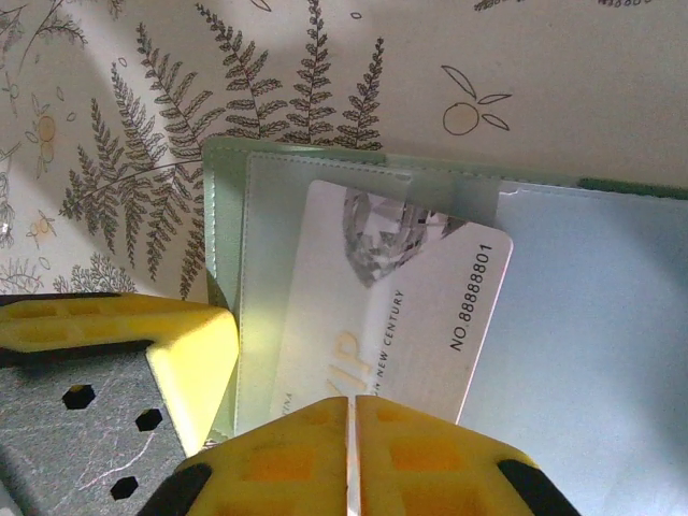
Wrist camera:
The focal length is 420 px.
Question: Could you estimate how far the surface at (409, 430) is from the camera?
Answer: About 73 mm.

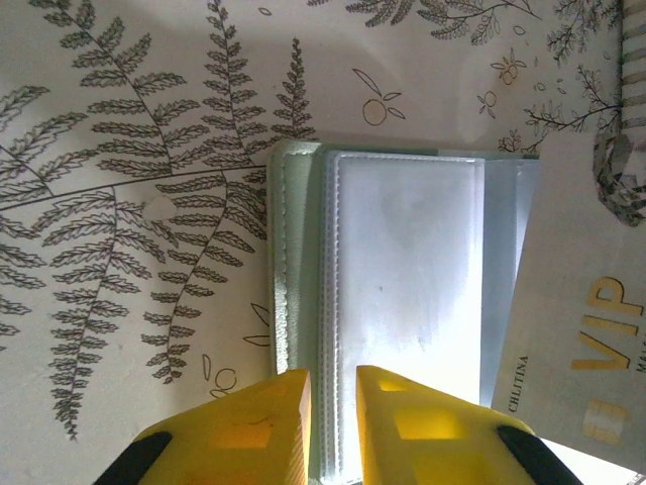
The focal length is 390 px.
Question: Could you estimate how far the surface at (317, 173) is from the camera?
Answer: About 101 mm.

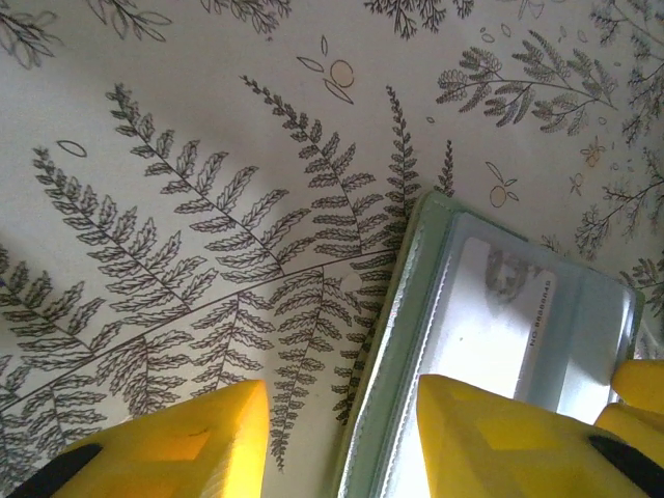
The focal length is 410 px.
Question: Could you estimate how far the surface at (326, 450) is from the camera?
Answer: About 118 mm.

